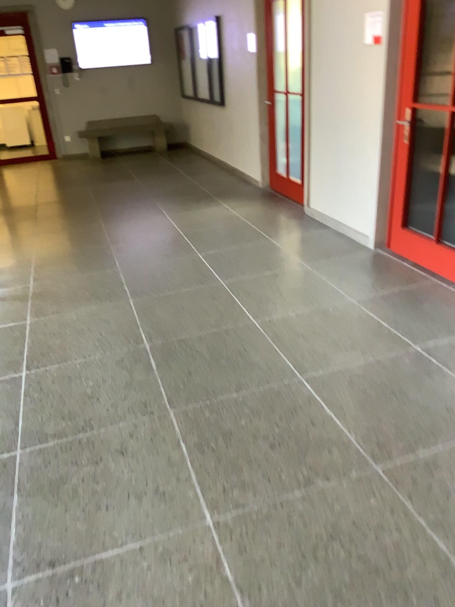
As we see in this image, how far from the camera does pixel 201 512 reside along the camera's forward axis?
184 cm

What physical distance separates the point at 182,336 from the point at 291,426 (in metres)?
1.03

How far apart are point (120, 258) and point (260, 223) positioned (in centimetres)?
145

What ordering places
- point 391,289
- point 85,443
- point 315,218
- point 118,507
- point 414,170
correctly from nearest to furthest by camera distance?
point 118,507
point 85,443
point 391,289
point 414,170
point 315,218

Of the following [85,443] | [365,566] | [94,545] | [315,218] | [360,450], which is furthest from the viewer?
[315,218]

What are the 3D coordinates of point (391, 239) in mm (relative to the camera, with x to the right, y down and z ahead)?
(1305, -455, 3973)

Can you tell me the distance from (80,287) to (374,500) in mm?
2746

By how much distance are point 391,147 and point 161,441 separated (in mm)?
2797

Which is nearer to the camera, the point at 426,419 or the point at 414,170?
the point at 426,419

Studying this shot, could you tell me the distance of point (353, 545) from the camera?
5.50 feet

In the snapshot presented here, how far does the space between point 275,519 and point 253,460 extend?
0.31m

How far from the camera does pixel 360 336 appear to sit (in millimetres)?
2889

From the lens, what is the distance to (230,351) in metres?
2.85

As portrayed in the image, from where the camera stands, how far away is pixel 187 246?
14.7 feet

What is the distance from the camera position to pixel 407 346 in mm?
2748

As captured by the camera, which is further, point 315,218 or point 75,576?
point 315,218

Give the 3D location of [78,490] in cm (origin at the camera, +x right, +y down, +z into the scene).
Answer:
(-58, 76, 198)

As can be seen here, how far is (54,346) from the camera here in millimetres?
3061

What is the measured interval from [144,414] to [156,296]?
1329 millimetres

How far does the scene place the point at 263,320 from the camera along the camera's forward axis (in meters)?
3.14

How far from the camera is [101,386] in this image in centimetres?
263

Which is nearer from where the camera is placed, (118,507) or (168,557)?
(168,557)

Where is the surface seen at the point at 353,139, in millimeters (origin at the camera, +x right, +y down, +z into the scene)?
(1037, -1285, 4105)
